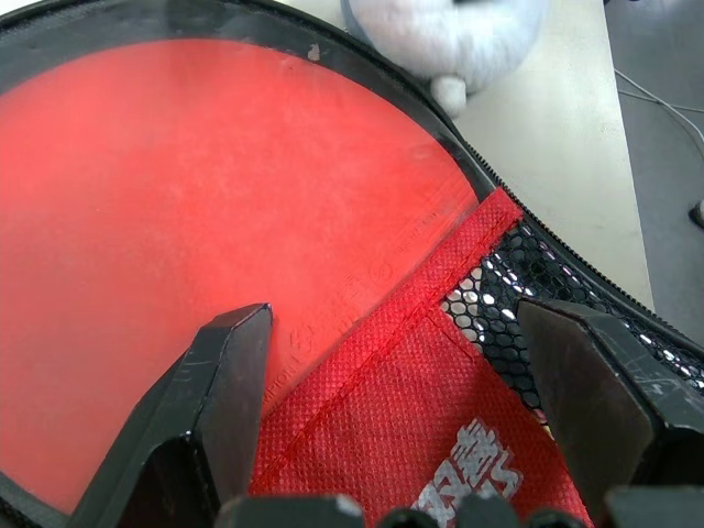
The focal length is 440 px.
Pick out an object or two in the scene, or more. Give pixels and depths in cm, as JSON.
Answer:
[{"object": "case", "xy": [440, 386], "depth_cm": 10.8}, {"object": "table tennis paddle", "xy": [209, 209], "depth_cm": 11.7}]

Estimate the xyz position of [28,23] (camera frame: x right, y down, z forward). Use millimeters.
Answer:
(-97, -73, 126)

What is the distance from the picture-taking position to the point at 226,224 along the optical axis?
116mm

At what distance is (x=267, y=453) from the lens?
0.094 meters

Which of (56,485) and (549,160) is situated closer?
(56,485)

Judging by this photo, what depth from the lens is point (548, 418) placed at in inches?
3.51

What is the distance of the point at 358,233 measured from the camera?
12.2cm

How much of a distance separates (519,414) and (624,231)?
89 mm

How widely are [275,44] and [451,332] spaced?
114 millimetres

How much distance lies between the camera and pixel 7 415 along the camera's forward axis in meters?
0.088

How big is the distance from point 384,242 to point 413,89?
67 millimetres

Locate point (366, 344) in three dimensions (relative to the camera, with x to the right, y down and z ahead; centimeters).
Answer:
(0.4, 2.0, 10.9)

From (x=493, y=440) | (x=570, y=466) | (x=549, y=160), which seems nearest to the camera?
(x=570, y=466)

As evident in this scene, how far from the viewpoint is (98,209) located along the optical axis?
0.364 feet

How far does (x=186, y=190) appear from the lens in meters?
0.118

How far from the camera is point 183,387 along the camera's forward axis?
2.61 inches

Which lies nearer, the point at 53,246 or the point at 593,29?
the point at 53,246

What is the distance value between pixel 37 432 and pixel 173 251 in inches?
1.90
